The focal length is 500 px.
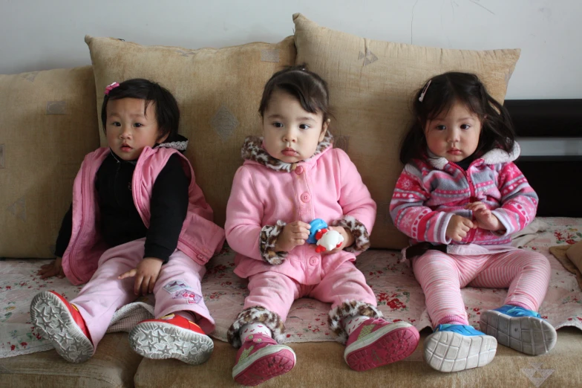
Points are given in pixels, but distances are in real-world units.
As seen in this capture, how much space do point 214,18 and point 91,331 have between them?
3.97 ft

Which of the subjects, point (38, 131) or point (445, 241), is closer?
point (445, 241)

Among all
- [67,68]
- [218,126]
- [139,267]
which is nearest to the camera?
[139,267]

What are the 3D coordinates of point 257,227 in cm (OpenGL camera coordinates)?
(-9, -9, -140)

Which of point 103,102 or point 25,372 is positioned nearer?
point 25,372

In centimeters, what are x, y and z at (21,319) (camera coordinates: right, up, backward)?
(-68, -31, -126)

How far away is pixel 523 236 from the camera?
1.54 meters

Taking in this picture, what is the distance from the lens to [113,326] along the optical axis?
123cm

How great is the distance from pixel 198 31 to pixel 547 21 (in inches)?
49.2

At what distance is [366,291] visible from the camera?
50.4 inches

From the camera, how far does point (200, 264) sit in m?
1.50

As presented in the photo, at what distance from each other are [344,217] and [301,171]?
180 mm

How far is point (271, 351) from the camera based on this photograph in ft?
3.30

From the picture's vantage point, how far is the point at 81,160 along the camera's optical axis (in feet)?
5.54

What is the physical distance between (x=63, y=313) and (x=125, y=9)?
1.25 m

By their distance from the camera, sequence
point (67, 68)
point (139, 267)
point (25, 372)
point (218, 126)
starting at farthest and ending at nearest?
point (67, 68) → point (218, 126) → point (139, 267) → point (25, 372)

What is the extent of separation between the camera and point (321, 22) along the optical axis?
1815 mm

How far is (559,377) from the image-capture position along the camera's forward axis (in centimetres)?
100

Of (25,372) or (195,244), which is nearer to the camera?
(25,372)

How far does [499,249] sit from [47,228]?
4.66ft

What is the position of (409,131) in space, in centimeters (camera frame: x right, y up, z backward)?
(36, 19, -152)

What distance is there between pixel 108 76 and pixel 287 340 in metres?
1.06

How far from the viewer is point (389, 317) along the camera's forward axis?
48.6 inches
